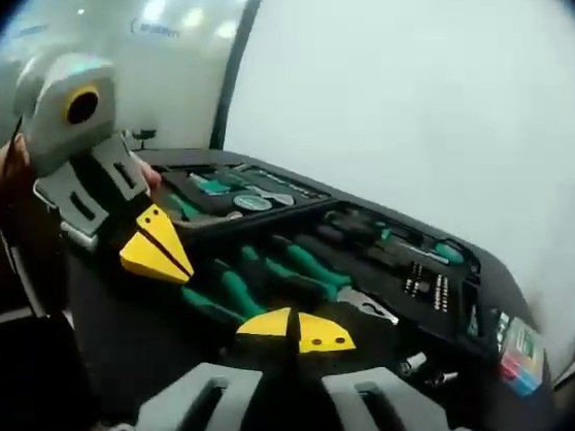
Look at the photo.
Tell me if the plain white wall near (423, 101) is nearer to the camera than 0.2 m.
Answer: no
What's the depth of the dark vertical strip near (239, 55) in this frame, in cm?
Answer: roughly 85.8 cm
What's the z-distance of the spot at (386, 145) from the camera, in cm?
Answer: roughly 57.7 cm
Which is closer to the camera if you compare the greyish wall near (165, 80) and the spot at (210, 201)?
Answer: the spot at (210, 201)
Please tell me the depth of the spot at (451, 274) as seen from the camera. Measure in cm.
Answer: roughly 21.7 cm
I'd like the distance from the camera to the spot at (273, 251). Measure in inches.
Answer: roughly 8.4 in
